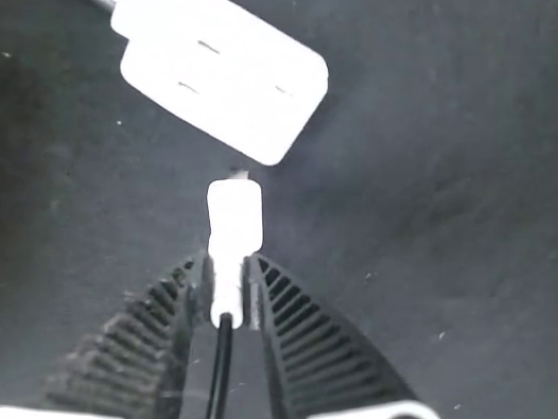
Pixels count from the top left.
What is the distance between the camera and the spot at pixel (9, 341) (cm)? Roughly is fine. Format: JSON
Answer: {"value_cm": 19}
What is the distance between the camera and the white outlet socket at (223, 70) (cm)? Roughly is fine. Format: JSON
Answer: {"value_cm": 12}
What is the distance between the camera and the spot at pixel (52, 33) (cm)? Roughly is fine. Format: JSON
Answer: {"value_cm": 13}
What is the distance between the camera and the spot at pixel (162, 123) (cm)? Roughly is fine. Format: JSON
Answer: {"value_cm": 15}
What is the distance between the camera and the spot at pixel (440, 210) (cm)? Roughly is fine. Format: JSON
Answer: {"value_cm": 16}
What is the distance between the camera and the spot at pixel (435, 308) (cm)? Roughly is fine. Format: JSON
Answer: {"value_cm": 18}
